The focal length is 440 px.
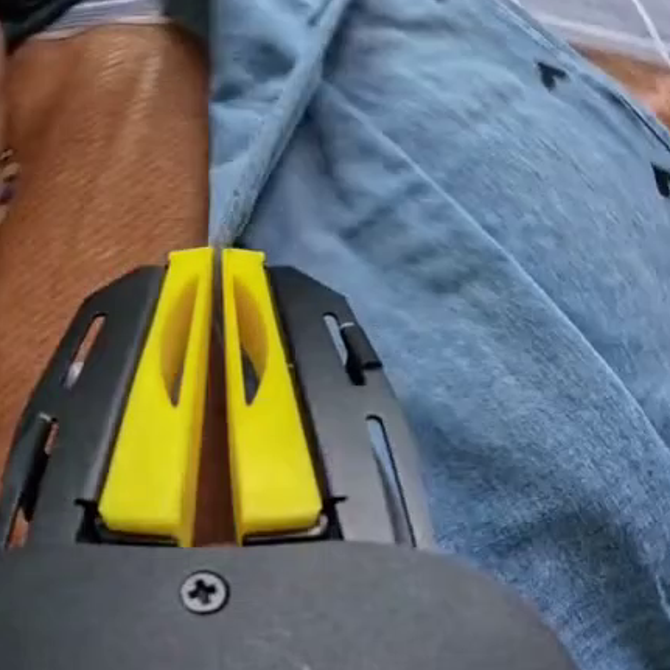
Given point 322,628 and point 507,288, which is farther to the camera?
point 507,288

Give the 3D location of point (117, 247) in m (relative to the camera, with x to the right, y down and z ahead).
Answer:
(-0.168, -0.065, 0.305)

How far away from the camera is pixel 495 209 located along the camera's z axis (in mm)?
325

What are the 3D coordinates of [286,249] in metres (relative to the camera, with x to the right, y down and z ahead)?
(-0.034, -0.061, 0.307)

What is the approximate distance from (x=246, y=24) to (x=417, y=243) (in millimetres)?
273

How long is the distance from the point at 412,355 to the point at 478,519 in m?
0.115

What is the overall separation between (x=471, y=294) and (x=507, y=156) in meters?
0.129

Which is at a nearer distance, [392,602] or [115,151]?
[392,602]

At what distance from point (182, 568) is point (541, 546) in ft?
0.914

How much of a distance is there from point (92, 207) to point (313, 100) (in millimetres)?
212

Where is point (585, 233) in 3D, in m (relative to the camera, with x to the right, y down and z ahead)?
(0.204, -0.072, 0.323)

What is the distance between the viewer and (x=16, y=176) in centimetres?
32.1

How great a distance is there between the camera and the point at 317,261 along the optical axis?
0.309 metres

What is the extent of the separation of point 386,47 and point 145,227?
28.2 centimetres

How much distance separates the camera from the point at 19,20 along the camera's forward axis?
338 mm

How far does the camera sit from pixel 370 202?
12.68 inches

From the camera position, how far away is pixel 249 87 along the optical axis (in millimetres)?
340

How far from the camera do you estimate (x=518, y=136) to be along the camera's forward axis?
1.123ft

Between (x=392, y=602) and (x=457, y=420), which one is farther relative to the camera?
(x=457, y=420)

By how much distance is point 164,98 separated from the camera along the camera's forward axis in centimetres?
34.2

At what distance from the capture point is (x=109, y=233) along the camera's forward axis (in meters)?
0.308
